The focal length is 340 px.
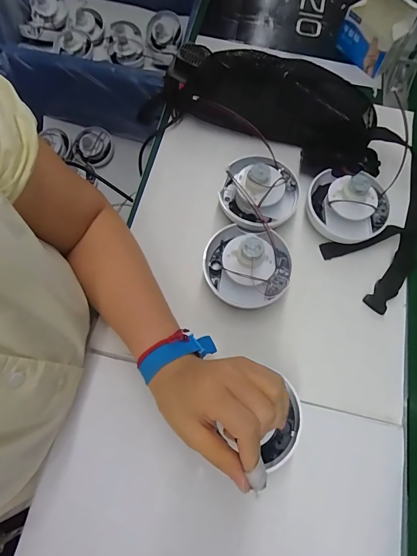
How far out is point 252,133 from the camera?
1.699 ft

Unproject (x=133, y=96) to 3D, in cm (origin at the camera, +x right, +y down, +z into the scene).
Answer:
(-17.8, -42.9, 81.4)

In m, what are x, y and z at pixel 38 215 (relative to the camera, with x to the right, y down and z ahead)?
(-0.170, -0.063, 0.344)

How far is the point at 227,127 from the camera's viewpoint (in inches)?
20.59

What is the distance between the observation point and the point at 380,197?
0.454 meters

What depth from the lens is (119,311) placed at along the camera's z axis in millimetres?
350

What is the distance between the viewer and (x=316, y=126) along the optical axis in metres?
0.507

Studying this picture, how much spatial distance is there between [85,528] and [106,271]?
0.938 ft

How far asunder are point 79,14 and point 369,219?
3.639 ft

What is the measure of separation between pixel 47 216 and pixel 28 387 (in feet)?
0.556

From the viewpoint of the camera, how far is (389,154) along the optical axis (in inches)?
19.41

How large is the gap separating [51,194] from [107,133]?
686 millimetres

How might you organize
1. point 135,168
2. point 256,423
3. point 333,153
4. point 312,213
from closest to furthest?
point 256,423 → point 312,213 → point 333,153 → point 135,168

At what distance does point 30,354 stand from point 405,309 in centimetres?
43.5

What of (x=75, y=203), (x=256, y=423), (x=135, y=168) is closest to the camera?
(x=256, y=423)

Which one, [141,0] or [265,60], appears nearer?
[265,60]

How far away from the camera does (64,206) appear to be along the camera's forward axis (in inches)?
14.11

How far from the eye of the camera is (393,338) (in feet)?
1.422

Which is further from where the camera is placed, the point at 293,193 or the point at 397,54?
the point at 397,54

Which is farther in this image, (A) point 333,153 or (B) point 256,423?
(A) point 333,153

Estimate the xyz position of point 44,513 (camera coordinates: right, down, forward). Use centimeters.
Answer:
(-18.1, 25.9, 37.8)

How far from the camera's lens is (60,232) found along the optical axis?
14.30 inches

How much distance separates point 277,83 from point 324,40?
226 millimetres
